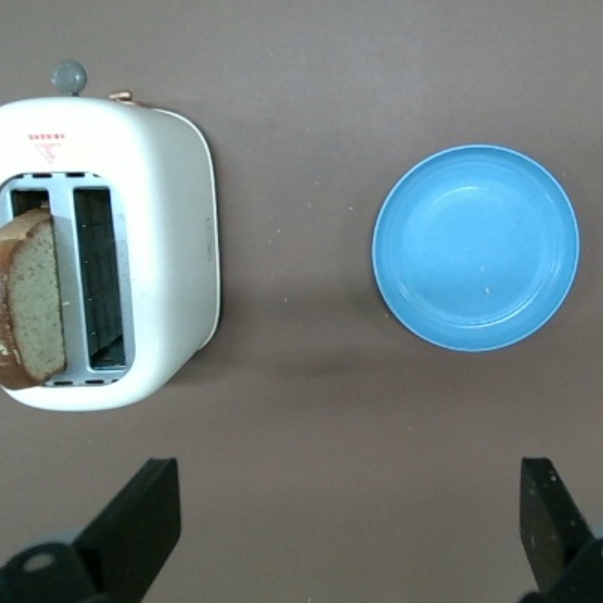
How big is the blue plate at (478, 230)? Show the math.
Real size ≈ 19.9 cm
Opposite edges: (475, 145), (475, 351)
Size in pixels = 351 − 145 = 206 px
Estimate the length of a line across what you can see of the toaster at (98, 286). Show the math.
Real size ≈ 21.7 cm
Opposite edges: (84, 97), (107, 408)
Size in pixels = √((107 − 84)² + (408 − 97)²) = 312 px
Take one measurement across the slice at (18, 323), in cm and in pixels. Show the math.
Real size ≈ 10.2 cm
Opposite edges: (8, 224), (25, 386)
Size in pixels = √((25 − 8)² + (386 − 224)²) = 163 px
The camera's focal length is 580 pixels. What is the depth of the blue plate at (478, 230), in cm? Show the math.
Distance from the camera = focal length × real size ÷ size in pixels = 580 × 19.9 ÷ 206 = 56.0 cm
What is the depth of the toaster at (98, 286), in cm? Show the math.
Distance from the camera = focal length × real size ÷ size in pixels = 580 × 21.7 ÷ 312 = 40.3 cm
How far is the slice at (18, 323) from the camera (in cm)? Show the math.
Distance from the camera = focal length × real size ÷ size in pixels = 580 × 10.2 ÷ 163 = 36.3 cm
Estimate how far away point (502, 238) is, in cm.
56.6
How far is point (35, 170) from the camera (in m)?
0.386
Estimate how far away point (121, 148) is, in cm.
38.9
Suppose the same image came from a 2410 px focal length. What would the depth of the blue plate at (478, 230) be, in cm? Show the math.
Distance from the camera = focal length × real size ÷ size in pixels = 2410 × 19.9 ÷ 206 = 232.8 cm
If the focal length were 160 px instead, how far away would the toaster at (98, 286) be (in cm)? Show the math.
Distance from the camera = focal length × real size ÷ size in pixels = 160 × 21.7 ÷ 312 = 11.1 cm
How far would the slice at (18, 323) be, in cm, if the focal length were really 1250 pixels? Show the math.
Distance from the camera = focal length × real size ÷ size in pixels = 1250 × 10.2 ÷ 163 = 78.2 cm
